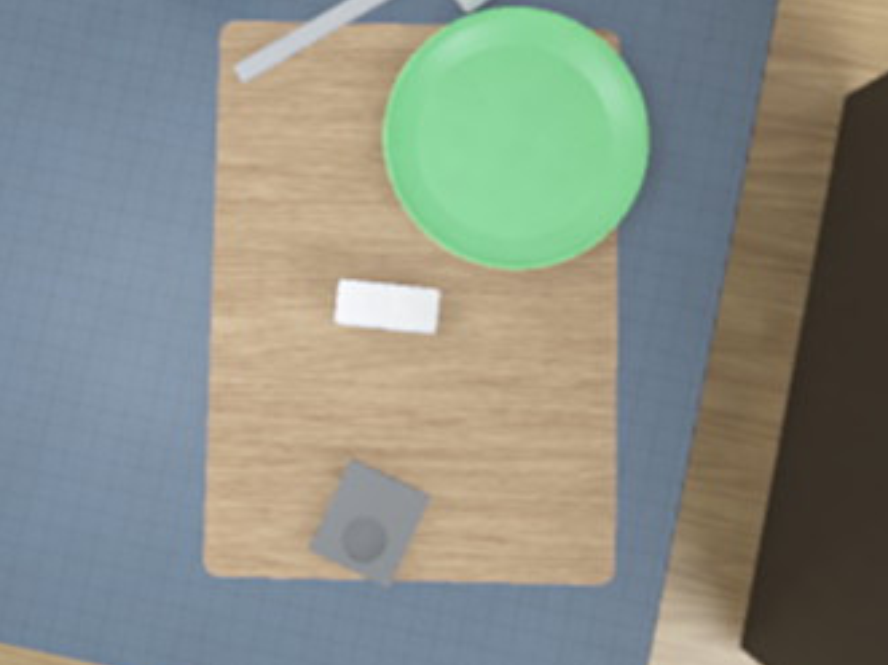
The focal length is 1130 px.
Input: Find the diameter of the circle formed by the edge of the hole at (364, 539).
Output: 3.0 centimeters.
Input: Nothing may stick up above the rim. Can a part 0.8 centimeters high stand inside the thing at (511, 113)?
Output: Yes.
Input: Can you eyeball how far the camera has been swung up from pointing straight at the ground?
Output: 3 deg.
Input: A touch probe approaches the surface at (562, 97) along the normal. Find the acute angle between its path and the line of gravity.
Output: 0 deg.
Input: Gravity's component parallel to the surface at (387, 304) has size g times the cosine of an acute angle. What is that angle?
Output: 90 deg.
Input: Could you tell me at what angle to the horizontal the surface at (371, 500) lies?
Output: 0 deg.
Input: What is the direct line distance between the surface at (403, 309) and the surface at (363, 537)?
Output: 16.2 centimeters.
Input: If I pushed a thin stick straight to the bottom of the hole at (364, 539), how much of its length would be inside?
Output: 0.6 centimeters.
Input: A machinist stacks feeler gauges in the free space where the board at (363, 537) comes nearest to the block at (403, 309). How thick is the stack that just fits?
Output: 9.0 centimeters.
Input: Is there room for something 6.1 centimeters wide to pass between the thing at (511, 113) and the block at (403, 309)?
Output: No.
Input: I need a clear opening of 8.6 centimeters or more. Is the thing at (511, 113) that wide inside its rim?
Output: Yes.
